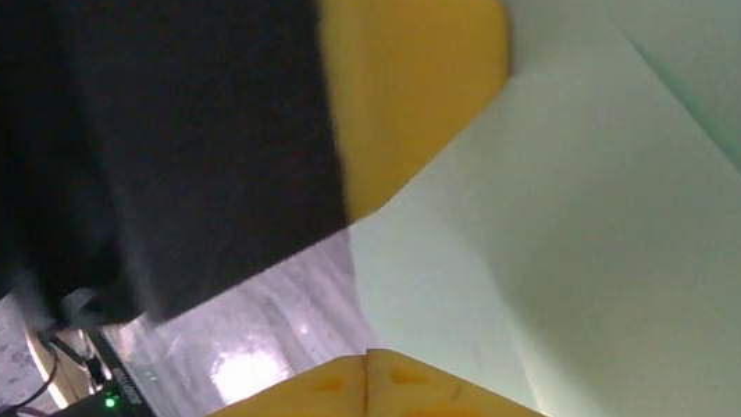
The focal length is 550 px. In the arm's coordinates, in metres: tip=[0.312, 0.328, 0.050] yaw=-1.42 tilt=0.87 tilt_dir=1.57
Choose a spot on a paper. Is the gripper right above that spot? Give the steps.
Paper: at (583, 225)
Spot straight below the gripper: (483, 309)
Offset right in the picture ~ 0.019 m
Offset up in the picture ~ 0.025 m
Picture right, in the arm's axes = (cos(yaw), sin(yaw)) = (cos(-1.42), sin(-1.42)) = (0.150, -0.989)
Picture up, in the arm's axes = (-sin(yaw), cos(yaw)) = (0.989, 0.150)
Move = offset right * picture right + offset up * picture up = 0.019 * (0.150, -0.989) + 0.025 * (0.989, 0.150) = (0.028, -0.015) m
Goal = tip + move = (0.312, 0.328) + (0.028, -0.015) = (0.340, 0.313) m
Distance to move = sqrt(0.028**2 + (-0.015)**2) = 0.032 m
Lined up (within 0.02 m)? 0.032 >= 0.02, so no
